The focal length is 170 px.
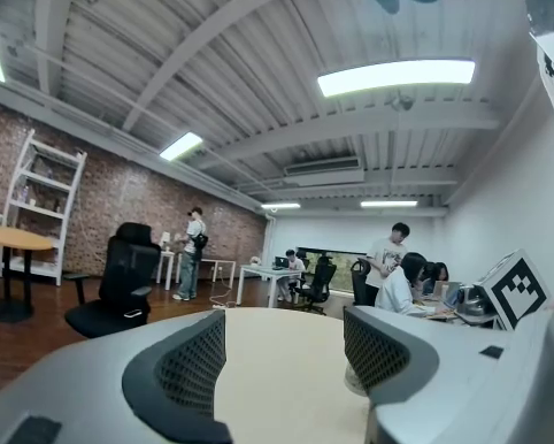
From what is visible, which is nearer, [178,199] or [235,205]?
[178,199]

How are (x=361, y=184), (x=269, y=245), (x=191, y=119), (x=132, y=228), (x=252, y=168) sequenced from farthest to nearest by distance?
(x=269, y=245) → (x=252, y=168) → (x=361, y=184) → (x=191, y=119) → (x=132, y=228)

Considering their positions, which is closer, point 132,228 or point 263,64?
point 132,228

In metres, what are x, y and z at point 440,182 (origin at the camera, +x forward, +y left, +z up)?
(2.547, -3.188, 0.773)

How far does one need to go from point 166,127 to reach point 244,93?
1627 mm

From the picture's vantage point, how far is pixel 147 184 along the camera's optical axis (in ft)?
10.281

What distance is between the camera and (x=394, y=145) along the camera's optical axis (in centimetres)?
223.7

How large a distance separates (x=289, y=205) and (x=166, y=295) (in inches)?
144.04

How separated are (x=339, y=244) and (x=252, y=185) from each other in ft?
10.243

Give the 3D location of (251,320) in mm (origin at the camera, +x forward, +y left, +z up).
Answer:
(803, 133, -494)

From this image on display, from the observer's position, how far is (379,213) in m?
4.353

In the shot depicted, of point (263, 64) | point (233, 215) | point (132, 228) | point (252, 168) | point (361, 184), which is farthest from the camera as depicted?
point (233, 215)

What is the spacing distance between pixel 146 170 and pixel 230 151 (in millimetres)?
1862

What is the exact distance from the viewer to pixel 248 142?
284.5cm

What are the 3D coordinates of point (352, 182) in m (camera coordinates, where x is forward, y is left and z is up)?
(3.520, -1.632, 0.866)

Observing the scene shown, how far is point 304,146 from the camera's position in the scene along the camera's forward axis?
9.711ft

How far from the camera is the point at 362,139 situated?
2.468 metres

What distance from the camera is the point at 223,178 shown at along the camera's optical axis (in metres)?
4.604

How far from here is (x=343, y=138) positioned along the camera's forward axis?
8.304ft

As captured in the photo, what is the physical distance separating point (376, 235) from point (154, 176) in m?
5.832

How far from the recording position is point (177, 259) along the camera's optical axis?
3820mm

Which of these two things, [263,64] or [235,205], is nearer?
[263,64]

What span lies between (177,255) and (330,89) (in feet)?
14.011
